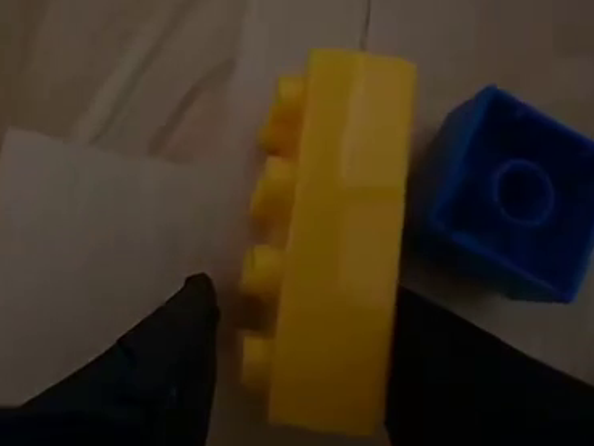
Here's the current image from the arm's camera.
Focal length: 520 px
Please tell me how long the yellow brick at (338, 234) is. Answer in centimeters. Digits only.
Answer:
6.4
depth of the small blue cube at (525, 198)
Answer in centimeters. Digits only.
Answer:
10.4
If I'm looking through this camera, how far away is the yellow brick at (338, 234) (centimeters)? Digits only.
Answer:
8.8
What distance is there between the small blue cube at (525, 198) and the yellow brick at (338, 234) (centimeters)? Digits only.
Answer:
4.4
